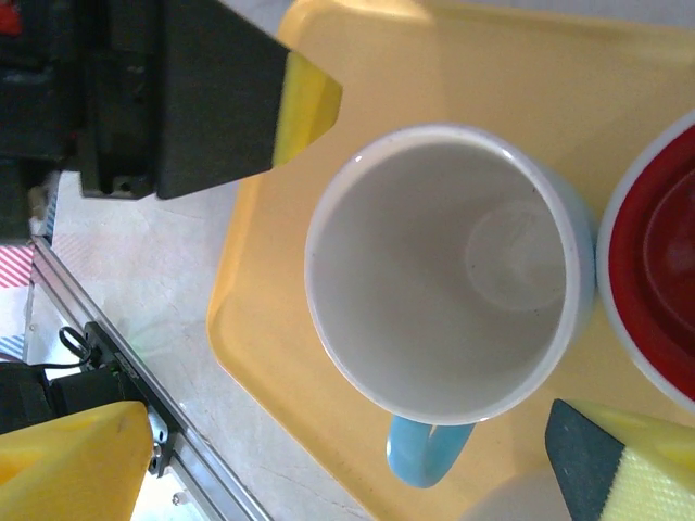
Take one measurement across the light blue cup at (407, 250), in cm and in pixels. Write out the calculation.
True size ≈ 8.1 cm
Opposite edges: (336, 175), (537, 387)
Size in pixels = √((537 - 336)² + (387 - 175)²) = 292 px
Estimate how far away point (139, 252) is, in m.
0.429
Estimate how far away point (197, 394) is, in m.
0.377
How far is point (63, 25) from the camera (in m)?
0.081
